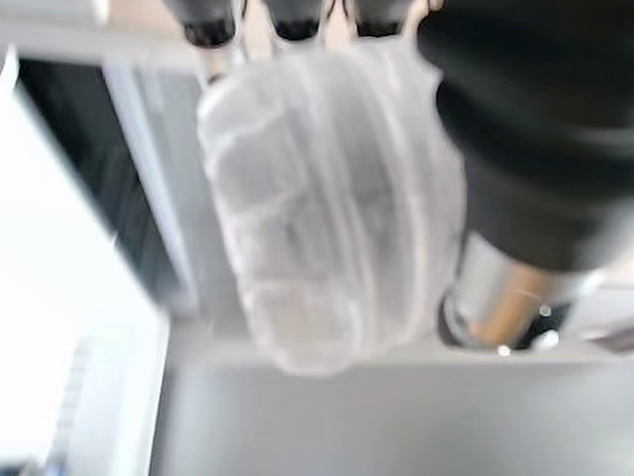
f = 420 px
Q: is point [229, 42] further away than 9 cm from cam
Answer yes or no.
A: Yes.
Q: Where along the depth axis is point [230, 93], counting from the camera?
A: 11.7 cm.
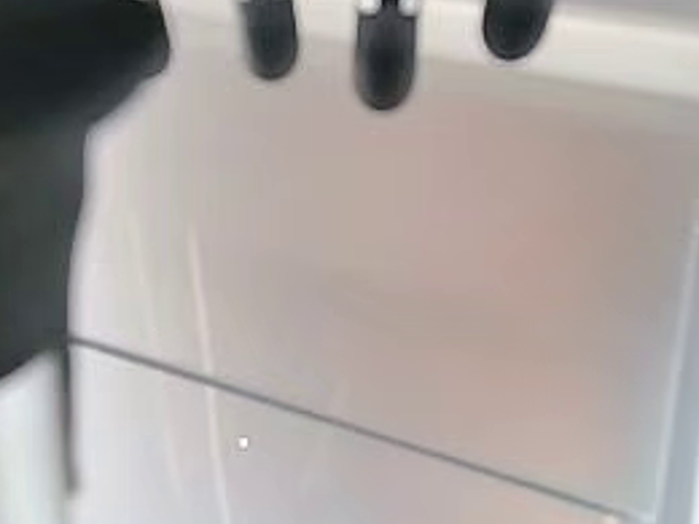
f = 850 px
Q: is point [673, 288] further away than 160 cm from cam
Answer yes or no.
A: No.
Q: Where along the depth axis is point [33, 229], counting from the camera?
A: 6.7 cm.
